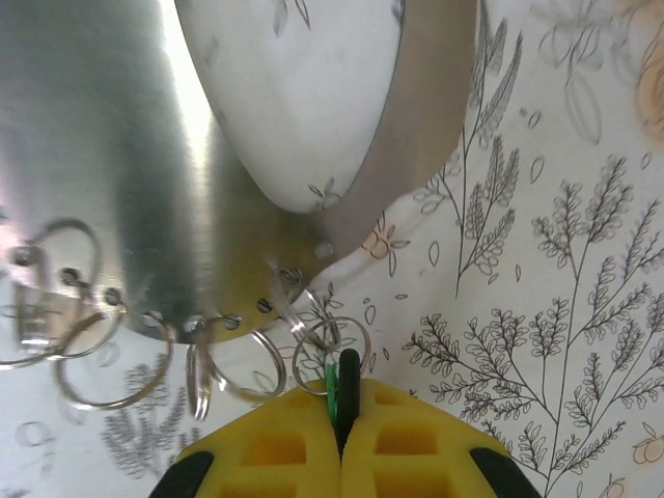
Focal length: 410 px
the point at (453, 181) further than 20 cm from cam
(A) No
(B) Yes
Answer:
A
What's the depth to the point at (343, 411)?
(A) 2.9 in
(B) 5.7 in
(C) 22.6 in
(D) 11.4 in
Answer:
A
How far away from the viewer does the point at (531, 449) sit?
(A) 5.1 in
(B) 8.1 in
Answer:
A
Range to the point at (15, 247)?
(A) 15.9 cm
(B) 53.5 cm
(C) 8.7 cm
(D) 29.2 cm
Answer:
C
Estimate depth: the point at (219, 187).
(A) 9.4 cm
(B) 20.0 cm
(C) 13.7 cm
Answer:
A
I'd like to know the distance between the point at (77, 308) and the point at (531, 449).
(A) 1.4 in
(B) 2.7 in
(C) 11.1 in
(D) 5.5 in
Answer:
D
